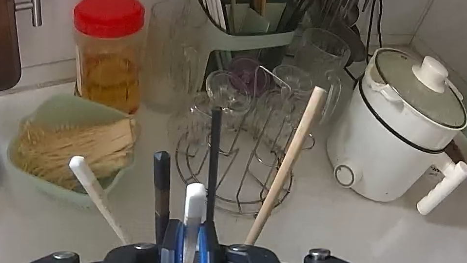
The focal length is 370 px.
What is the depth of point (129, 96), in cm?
51.2
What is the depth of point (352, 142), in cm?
49.8
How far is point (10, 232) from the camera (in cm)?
38.3
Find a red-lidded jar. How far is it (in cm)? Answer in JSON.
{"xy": [107, 19], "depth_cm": 41.6}
